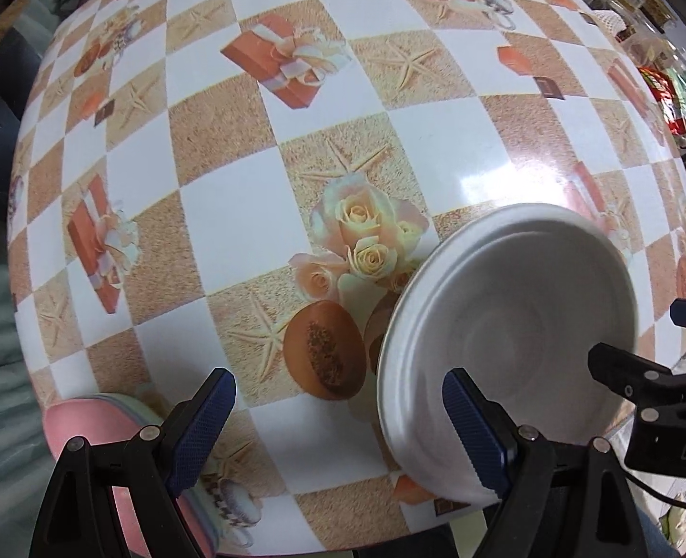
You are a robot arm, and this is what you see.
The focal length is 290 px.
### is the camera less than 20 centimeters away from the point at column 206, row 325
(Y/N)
Y

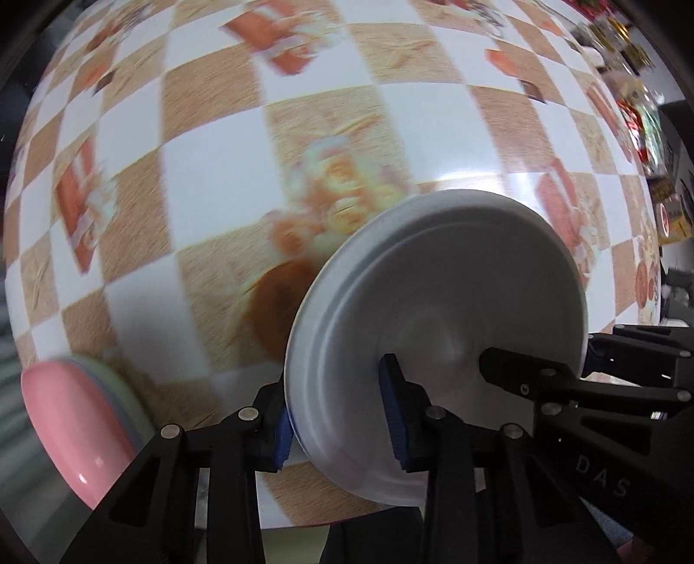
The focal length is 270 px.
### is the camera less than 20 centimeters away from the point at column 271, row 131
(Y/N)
Y

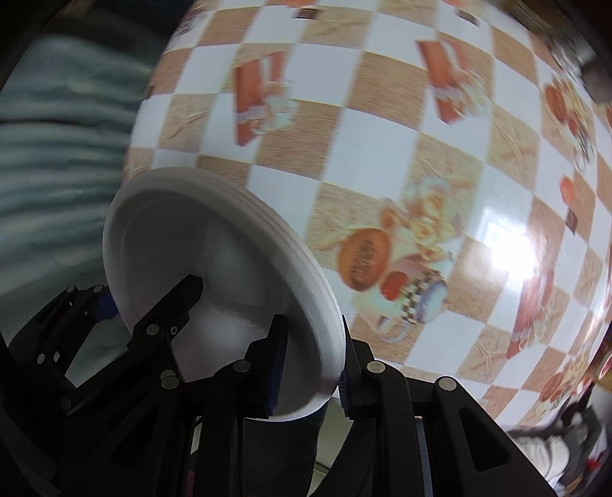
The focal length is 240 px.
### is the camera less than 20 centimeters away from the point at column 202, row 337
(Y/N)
Y

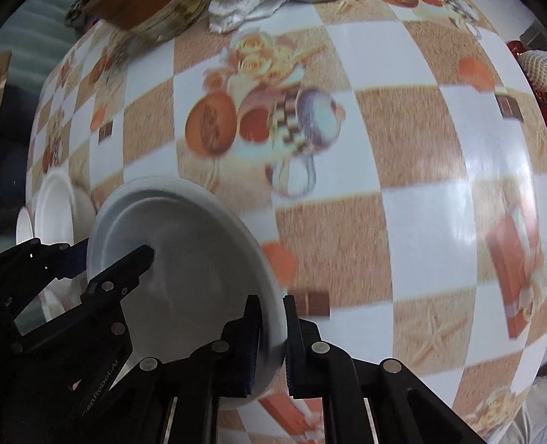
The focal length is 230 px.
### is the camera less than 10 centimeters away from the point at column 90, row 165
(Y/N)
N

